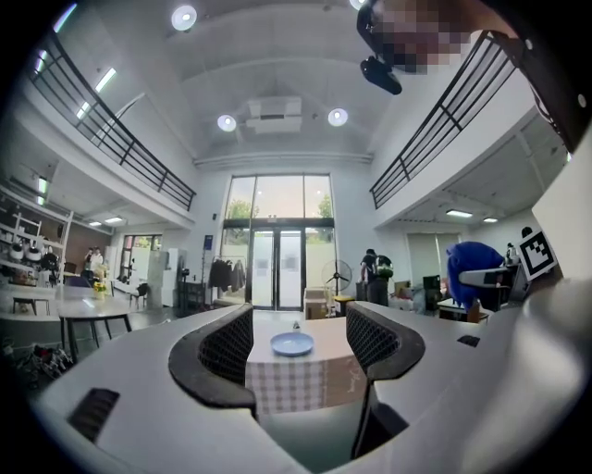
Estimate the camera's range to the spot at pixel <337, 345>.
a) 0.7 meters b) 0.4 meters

a

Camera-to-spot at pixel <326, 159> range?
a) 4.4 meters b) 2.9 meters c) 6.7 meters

a

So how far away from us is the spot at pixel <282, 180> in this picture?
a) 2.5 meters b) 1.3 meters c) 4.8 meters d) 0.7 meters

c

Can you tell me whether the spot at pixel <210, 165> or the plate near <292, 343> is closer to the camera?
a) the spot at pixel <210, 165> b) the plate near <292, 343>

b

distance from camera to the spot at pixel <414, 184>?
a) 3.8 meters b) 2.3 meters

b

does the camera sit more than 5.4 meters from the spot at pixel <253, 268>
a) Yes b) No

b

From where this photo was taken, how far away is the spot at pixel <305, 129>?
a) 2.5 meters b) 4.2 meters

b

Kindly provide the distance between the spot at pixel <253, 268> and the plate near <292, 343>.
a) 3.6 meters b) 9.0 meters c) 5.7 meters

a

